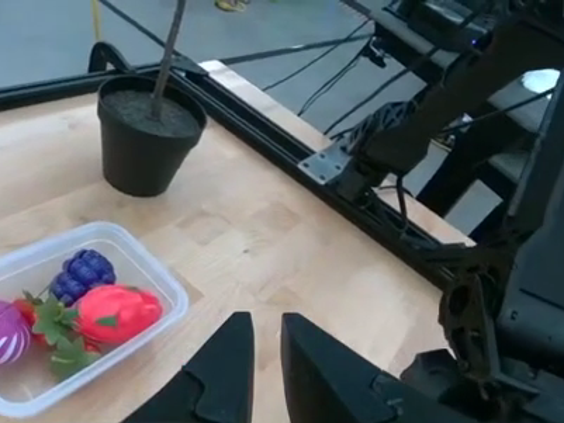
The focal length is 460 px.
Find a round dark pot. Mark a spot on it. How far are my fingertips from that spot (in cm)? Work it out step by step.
Where the fingertips would meet: at (271, 336), depth ≈ 11.0 cm
Round dark pot: at (145, 153), depth ≈ 48.4 cm
Ahead = object depth - fingertip depth = 48.4 - 11.0 = 37.4 cm
Right of the fingertips ≈ -9.9 cm
Down from the fingertips ≈ -12.9 cm
Distance = sqrt(ahead^2 + right^2 + down^2) = sqrt(37.4^2 + (-9.9)^2 + (-12.9)^2) = 40.8 cm
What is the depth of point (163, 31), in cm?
320.5
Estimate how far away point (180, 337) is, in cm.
42.3
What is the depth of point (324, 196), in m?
0.672
